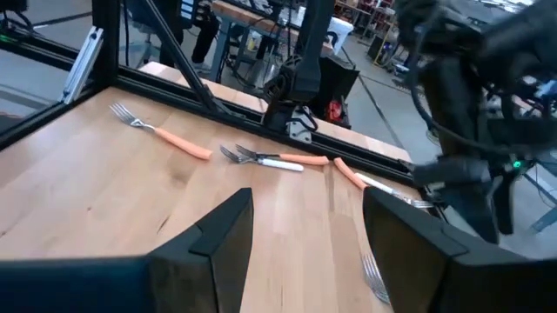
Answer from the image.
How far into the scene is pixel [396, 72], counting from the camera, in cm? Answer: I'd say 528.9 cm.
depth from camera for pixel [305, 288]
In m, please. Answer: Maybe 0.350 m.
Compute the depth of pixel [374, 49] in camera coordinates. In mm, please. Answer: It's about 5147 mm away.
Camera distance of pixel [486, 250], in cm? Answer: I'd say 6.1 cm.
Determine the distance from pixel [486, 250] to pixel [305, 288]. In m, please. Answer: Around 0.323 m, point to point.
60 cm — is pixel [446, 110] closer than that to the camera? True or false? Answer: True.
